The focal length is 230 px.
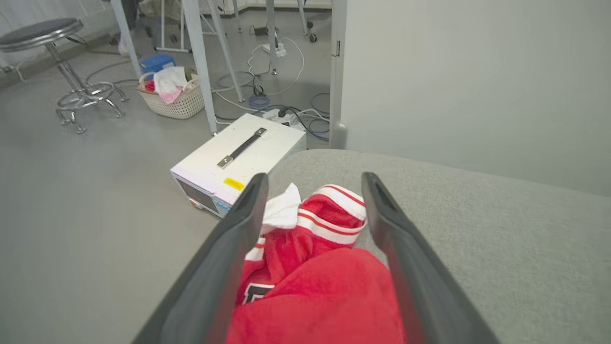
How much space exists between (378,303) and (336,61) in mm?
494

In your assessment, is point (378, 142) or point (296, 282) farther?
point (378, 142)

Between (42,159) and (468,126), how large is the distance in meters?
1.685

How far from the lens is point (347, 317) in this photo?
6.46 inches

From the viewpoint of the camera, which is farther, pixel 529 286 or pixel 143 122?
pixel 143 122

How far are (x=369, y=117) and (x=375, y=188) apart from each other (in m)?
0.542

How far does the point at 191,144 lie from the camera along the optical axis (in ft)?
3.355

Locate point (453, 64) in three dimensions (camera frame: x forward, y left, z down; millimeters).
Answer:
(444, -290, -194)

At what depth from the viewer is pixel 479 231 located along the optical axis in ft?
0.874

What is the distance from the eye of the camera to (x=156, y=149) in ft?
3.337

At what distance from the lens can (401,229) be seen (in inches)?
2.81

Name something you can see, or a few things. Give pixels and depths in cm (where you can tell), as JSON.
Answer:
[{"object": "pale basket", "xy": [172, 105], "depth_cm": 108.5}, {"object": "round stool", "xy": [42, 30]}]

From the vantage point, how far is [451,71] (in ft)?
1.488

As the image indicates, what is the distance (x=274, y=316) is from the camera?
6.48 inches

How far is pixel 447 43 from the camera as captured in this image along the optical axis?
1.388ft

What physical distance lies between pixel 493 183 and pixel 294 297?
329 mm

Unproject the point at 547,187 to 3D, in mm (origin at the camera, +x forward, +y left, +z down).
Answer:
(328, -360, 33)

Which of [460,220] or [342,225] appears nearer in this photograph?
[342,225]
